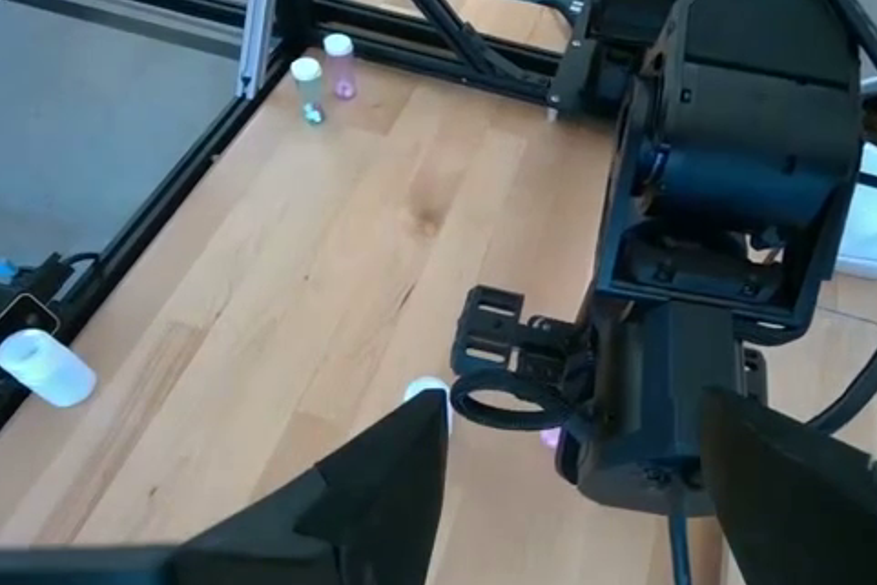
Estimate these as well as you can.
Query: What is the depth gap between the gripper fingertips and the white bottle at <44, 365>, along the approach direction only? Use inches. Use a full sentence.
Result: The gripper's remaining advance to be level with the white bottle at <44, 365> is 10.3 inches.
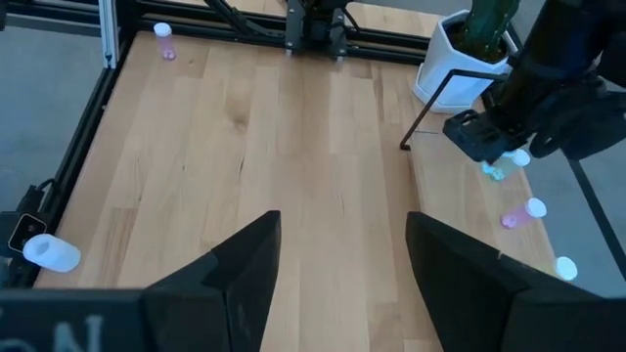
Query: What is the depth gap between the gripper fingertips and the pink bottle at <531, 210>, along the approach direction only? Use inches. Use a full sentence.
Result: The gripper's remaining advance to be level with the pink bottle at <531, 210> is 11.3 inches.
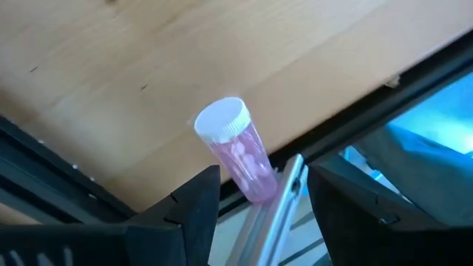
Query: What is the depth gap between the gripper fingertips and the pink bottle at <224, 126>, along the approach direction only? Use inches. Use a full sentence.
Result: The gripper's remaining advance to be level with the pink bottle is 0.2 inches.
